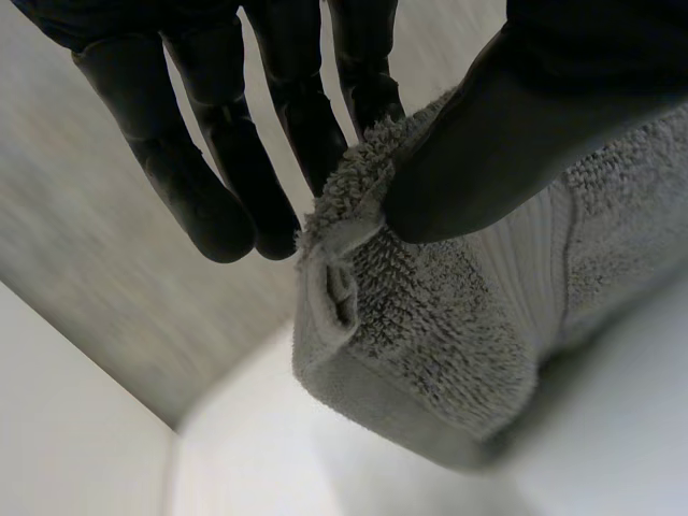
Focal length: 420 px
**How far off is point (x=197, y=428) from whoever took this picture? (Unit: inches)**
23.7 inches.

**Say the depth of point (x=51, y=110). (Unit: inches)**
21.1 inches.

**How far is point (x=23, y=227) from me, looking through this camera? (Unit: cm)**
54.8 centimetres.

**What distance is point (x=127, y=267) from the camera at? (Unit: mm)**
592 millimetres.

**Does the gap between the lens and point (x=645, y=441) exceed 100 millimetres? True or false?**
True.

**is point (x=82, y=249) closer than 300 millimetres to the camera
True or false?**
False.

